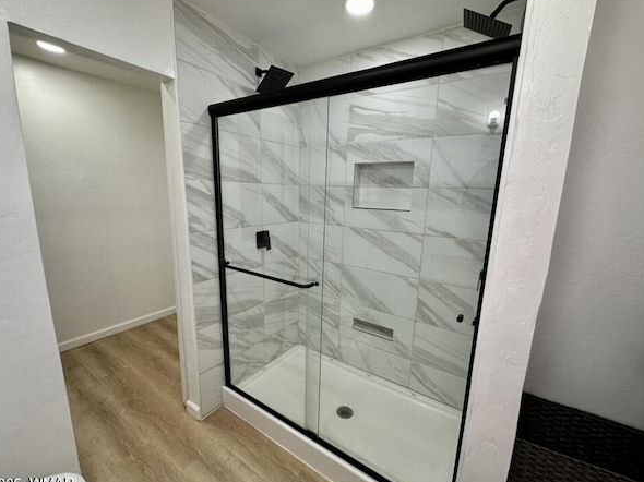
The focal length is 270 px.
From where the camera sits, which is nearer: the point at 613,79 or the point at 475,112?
the point at 613,79

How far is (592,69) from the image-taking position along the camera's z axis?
2.28 ft

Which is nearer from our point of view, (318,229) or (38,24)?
(38,24)

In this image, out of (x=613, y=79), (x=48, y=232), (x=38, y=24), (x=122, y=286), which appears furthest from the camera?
(x=122, y=286)

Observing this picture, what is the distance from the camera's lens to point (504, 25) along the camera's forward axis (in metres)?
1.01

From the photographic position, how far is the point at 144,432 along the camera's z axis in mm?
1585

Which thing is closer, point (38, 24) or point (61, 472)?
point (38, 24)

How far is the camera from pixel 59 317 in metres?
2.27

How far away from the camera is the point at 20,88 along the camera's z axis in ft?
6.44

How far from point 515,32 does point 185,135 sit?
178 cm

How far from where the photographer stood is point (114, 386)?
1.94m

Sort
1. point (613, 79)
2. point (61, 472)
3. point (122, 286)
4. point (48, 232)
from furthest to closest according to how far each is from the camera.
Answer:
point (122, 286) > point (48, 232) > point (61, 472) > point (613, 79)

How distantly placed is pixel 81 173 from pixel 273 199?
174 cm

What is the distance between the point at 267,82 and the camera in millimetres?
1644

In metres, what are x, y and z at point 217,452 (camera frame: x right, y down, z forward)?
(-0.58, 1.19, 1.48)

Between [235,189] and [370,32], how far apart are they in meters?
1.21

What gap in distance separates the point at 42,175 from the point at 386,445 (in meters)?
3.10

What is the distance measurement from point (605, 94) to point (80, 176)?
321 centimetres

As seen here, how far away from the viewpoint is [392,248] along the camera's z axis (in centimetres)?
178

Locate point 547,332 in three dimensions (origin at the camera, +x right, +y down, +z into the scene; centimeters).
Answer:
(70, 28, 82)

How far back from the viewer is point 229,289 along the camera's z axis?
1750 mm

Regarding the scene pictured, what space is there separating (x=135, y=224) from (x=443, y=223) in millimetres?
2800

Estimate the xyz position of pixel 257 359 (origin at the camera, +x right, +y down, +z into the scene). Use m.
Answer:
(-0.49, 0.90, 2.00)
